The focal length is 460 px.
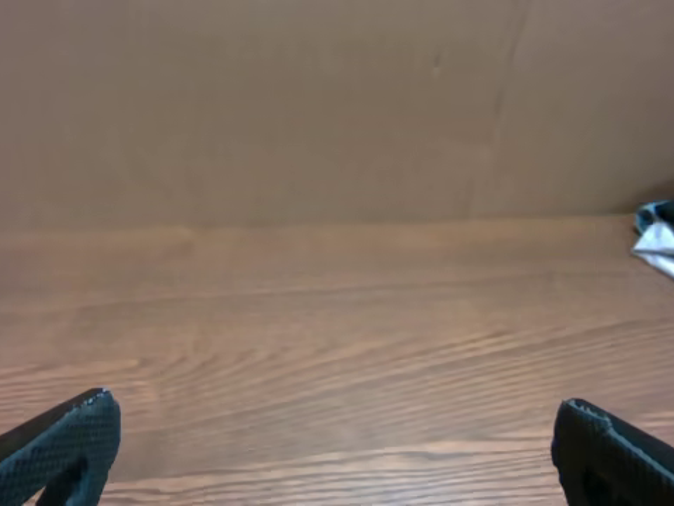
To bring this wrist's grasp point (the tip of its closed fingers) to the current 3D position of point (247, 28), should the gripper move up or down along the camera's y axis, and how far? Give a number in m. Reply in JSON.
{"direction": "up", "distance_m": 0.280}

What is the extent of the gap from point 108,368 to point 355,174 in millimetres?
385

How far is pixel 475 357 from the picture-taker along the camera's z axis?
0.450 metres

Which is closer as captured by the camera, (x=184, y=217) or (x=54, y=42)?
(x=54, y=42)

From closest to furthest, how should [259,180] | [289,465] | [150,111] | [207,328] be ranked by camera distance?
[289,465] → [207,328] → [150,111] → [259,180]

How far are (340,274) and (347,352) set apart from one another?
5.17 inches

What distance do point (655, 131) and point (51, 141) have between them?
2.733 feet

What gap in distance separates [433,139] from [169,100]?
0.340 meters

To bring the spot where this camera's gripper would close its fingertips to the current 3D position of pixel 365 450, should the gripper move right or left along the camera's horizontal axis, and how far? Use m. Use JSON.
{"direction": "right", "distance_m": 0.023}

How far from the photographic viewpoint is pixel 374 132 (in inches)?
23.63

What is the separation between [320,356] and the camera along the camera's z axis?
0.438 meters

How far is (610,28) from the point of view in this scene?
577 millimetres

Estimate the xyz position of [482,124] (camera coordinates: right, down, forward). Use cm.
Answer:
(19.9, -17.6, 62.3)

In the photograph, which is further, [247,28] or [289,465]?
[247,28]

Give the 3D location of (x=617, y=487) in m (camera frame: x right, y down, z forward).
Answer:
(0.047, 0.039, 0.075)

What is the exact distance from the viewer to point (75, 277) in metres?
0.517

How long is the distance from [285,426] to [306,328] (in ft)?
0.393

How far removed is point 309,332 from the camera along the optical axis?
46.7 centimetres

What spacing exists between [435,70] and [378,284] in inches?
10.85

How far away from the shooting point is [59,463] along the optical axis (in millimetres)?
76

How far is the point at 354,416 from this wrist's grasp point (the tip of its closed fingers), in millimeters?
305

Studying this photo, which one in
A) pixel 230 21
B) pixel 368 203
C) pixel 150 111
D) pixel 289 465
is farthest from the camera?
pixel 368 203

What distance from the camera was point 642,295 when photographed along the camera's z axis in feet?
1.839

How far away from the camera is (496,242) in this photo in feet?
2.137

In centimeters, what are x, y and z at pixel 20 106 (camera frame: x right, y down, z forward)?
(-35.3, -16.3, 50.6)

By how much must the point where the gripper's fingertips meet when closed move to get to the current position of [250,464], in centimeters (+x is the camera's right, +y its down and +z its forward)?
(-6.4, 12.4, 24.3)
